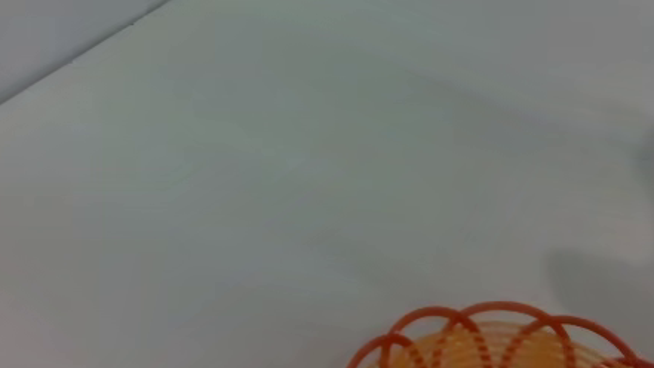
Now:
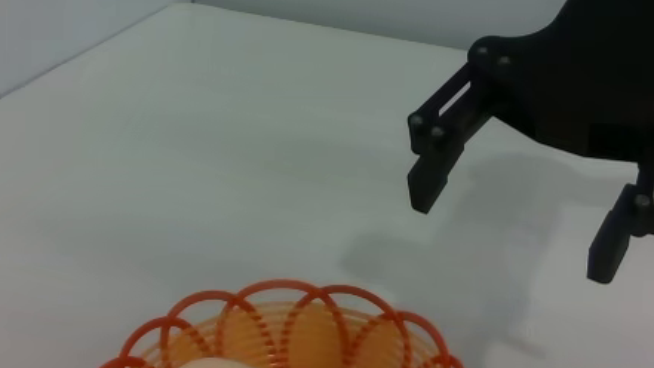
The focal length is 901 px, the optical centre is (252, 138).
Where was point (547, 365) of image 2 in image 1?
out of view
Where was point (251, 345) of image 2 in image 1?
[468, 367]
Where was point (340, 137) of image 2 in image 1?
[534, 88]
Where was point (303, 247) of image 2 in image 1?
[499, 227]
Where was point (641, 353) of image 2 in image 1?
out of view
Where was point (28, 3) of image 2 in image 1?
out of view
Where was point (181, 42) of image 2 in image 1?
out of view
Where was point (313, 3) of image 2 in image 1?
out of view
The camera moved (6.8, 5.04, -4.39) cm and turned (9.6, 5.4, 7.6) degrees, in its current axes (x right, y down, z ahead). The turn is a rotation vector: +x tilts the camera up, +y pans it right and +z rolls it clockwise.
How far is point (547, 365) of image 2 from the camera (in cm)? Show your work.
In image 1: out of view, so can't triangulate
Depth ~ 44.8 cm
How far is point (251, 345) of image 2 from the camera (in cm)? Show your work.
In image 1: (468, 367)
Lens distortion: small
With the camera's turn undone = (468, 367) rotated by (-9.6, -5.4, -7.6) degrees = (429, 503)
Shift in x = 429 - 251 = 178 px
Pixels from centre = 429 - 252 = 177 px
Depth = (focal length * move right - pixels from centre * move ahead) / shift = (901 * 6.8 - 177 * (-4.39)) / 178 = (6126.8 - (-777.03)) / 178 = 6903.83 / 178 = 38.8 cm
